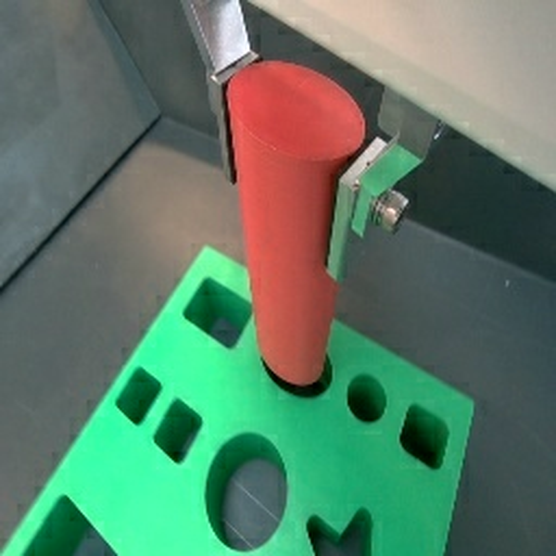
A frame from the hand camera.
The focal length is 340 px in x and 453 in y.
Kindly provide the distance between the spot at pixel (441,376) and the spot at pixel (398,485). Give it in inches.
About 4.2 inches
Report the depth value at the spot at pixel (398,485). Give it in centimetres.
About 20.8 centimetres
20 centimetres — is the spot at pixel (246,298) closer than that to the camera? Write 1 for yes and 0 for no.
0
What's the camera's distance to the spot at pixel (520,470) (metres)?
About 0.249 metres
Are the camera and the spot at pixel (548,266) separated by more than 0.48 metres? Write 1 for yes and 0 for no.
0
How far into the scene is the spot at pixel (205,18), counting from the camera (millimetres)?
About 125 millimetres
